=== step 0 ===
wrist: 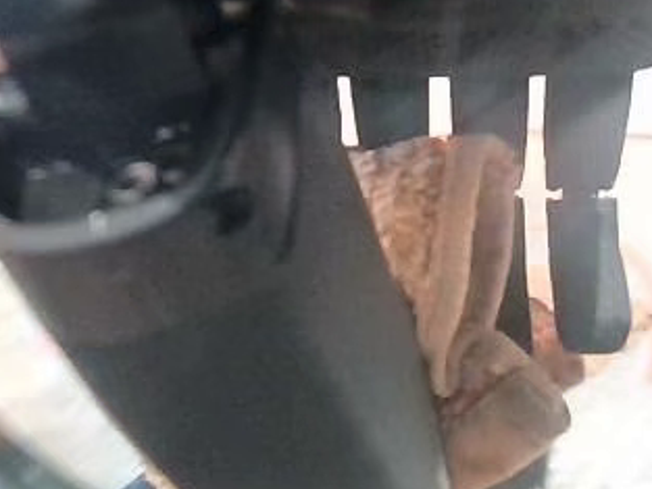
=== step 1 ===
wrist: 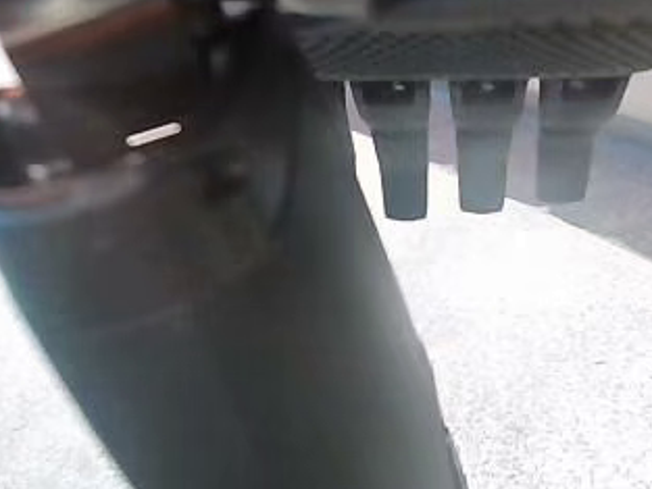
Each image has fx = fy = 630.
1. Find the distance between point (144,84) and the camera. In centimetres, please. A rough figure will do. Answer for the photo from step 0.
Point (144,84) sits about 7 centimeters away.
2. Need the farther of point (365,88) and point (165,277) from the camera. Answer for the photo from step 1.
My answer is point (365,88).
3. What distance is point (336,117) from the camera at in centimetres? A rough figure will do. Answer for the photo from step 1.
That's 8 centimeters.
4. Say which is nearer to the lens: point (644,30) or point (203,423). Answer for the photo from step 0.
Point (644,30), it seems.
